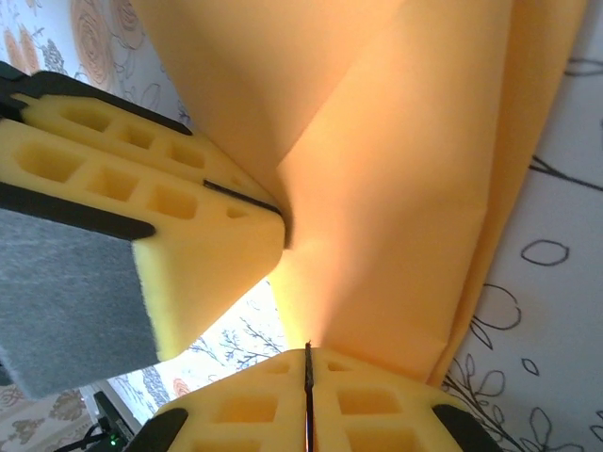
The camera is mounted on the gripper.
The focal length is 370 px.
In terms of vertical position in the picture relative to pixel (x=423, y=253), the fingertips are further down.
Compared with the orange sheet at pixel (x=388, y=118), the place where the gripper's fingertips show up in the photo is lower.
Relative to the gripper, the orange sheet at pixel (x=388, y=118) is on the right.
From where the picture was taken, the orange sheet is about 64 mm away.
